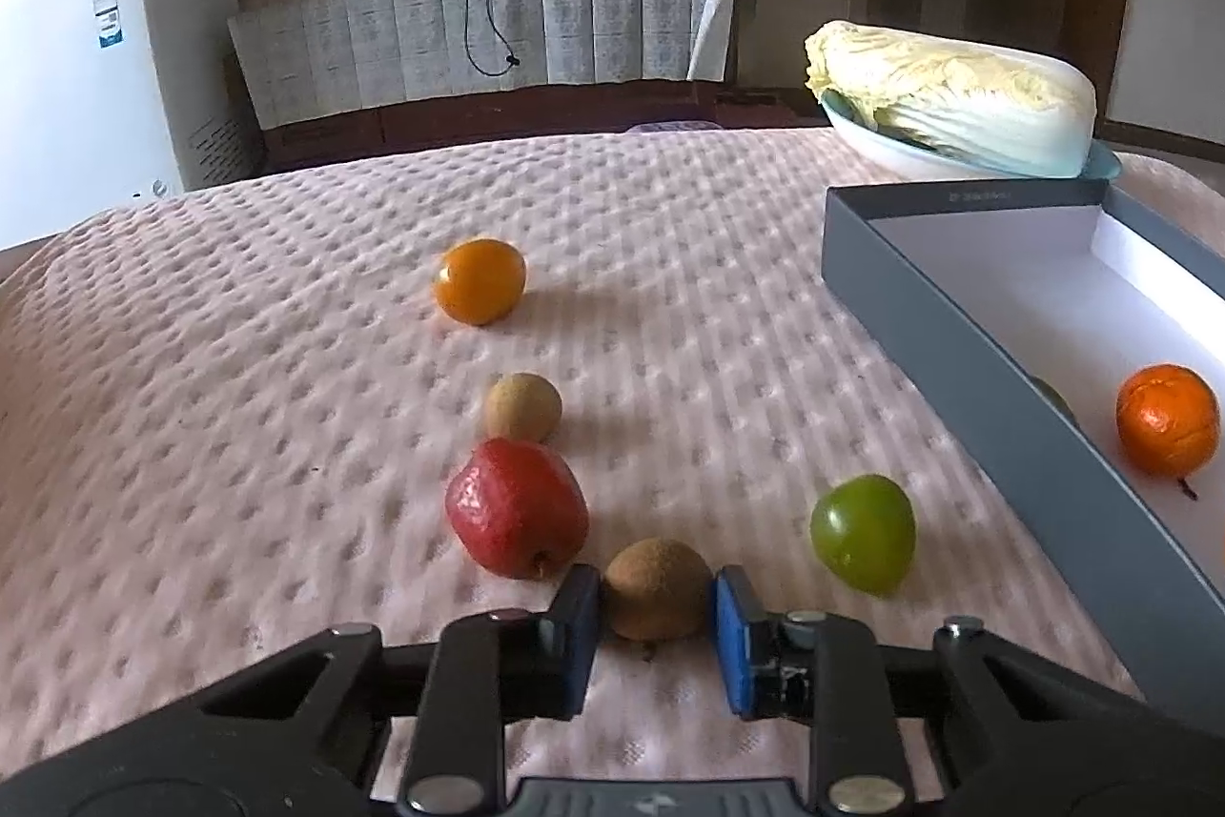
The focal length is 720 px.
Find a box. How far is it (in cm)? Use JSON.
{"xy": [985, 285], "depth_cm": 28.7}
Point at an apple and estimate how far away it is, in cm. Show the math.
Location: (863, 531)
Edges: (835, 574), (900, 487)
Apparent size = √((900 - 835)² + (574 - 487)²) = 109 px
True size ≈ 2.7 cm
Depth = focal length × true size / apparent size = 720 × 2.7 / 109 = 17.8 cm
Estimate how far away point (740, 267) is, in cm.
30.5
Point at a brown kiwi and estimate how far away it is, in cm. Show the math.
Location: (657, 582)
Edges: (658, 538), (658, 640)
Apparent size = 640 - 538 = 102 px
True size ≈ 2.3 cm
Depth = focal length × true size / apparent size = 720 × 2.3 / 102 = 16.2 cm
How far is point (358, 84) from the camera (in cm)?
147.2
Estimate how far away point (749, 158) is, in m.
0.404
